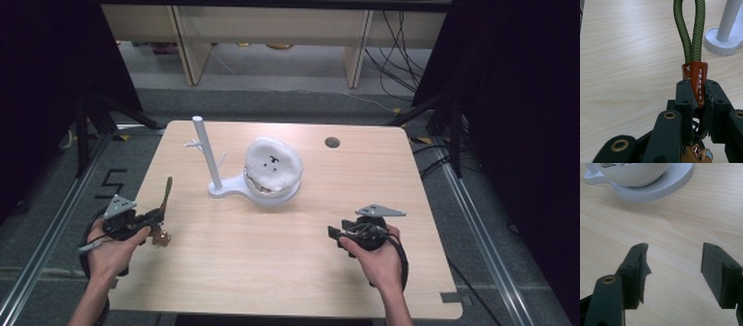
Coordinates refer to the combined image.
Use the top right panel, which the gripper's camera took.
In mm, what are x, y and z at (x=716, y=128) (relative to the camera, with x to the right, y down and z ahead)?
(28, 25, 73)

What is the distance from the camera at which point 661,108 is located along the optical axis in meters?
0.173

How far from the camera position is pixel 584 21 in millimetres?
290

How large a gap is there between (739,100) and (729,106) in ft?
0.405

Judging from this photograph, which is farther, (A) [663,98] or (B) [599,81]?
(B) [599,81]

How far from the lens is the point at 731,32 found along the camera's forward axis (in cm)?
24.0

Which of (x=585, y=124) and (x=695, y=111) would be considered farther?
(x=585, y=124)

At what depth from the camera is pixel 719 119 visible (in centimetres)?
7.1

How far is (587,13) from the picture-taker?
1.011ft

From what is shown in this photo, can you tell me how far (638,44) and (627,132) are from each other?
0.470ft

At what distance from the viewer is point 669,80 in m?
0.198

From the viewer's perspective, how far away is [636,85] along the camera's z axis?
0.639ft

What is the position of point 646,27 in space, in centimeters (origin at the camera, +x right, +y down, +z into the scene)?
(-2.7, -9.9, 27.7)

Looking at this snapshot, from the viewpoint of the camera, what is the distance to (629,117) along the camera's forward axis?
169mm

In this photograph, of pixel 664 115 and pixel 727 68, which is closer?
pixel 664 115

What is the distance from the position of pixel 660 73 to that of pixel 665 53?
1.61 inches

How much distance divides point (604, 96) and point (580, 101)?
2.6 cm
